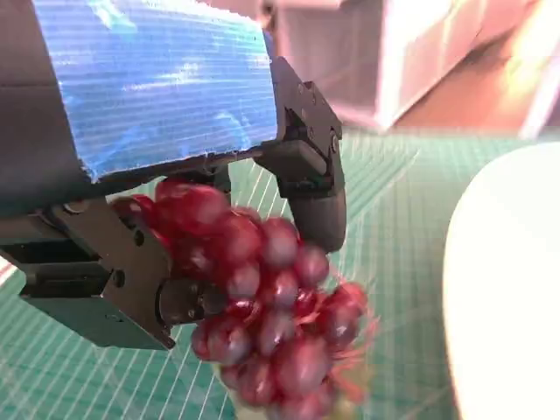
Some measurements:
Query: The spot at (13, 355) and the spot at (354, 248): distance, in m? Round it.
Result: 0.21
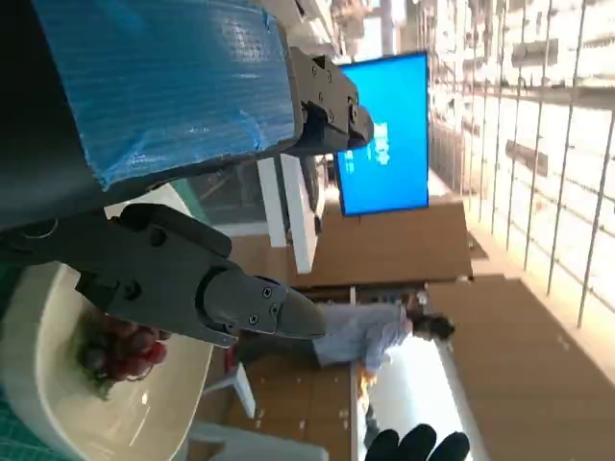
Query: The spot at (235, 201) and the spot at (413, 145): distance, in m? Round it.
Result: 0.77
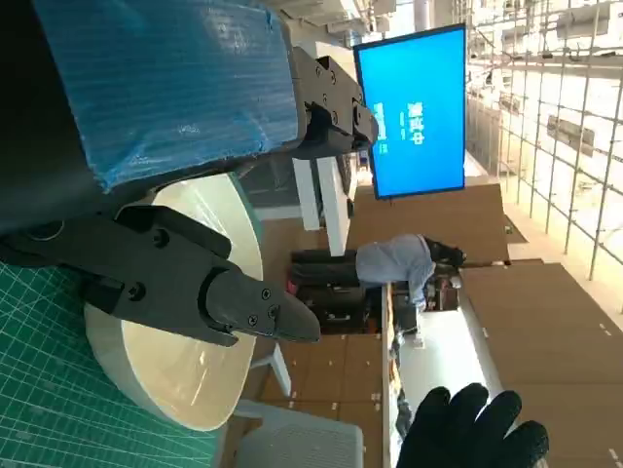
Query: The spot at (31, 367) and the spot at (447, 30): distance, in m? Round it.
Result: 1.33
